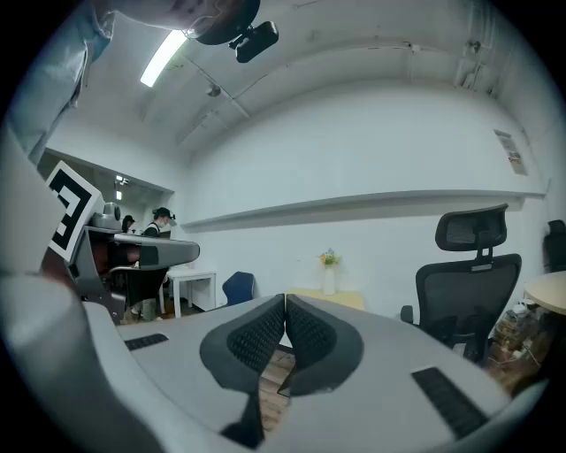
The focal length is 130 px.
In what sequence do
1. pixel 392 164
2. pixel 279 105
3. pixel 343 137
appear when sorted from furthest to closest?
pixel 279 105
pixel 343 137
pixel 392 164

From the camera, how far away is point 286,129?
1485mm

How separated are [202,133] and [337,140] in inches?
112.55

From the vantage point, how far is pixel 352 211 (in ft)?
3.801

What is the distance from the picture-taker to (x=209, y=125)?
2133 millimetres

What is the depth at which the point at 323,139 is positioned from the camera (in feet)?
3.993

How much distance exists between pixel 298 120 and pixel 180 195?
283.8 centimetres

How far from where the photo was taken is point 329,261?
102.8 centimetres

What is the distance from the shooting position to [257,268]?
4.940 ft

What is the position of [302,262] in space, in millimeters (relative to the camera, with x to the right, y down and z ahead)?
(177, 348, 1285)

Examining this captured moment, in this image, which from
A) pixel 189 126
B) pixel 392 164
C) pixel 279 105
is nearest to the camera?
pixel 392 164

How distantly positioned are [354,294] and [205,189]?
2.535m

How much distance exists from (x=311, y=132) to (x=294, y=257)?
138.6 centimetres

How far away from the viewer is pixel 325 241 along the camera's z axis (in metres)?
1.220

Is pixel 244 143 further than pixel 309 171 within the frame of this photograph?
Yes

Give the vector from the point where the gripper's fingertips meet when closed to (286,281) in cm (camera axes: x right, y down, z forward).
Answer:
(2.9, 51.2, 121.3)

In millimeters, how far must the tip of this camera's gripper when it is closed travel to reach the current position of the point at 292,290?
1190

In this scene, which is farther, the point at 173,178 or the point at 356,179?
the point at 173,178

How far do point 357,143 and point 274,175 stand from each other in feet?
2.959

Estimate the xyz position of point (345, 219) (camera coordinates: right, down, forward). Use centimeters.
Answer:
(56.8, -6.6, 117.5)

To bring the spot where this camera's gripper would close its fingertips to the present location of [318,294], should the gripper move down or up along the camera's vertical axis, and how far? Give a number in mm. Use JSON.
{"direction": "down", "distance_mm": 504}

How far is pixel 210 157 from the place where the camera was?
2.285 metres

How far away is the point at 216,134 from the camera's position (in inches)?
93.65

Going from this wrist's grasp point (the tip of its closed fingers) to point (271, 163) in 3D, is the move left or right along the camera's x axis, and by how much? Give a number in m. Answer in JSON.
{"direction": "left", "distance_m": 0.145}

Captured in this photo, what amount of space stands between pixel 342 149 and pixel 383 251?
0.989 m

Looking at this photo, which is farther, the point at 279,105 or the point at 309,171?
the point at 279,105

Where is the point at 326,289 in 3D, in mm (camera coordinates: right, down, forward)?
(350, 514, 1008)
